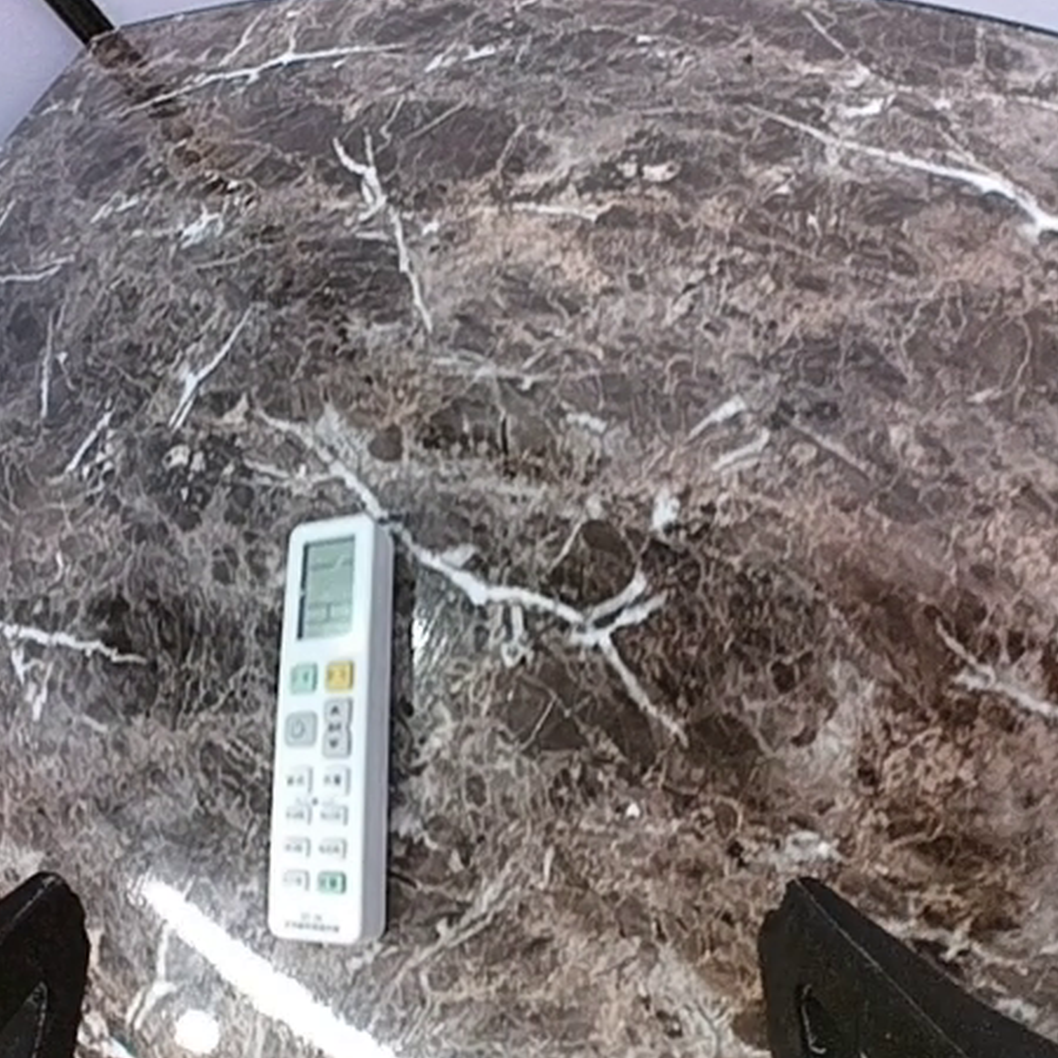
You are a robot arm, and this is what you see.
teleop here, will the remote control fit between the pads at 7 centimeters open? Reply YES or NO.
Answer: YES.
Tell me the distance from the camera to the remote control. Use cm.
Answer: About 24.7 centimeters.
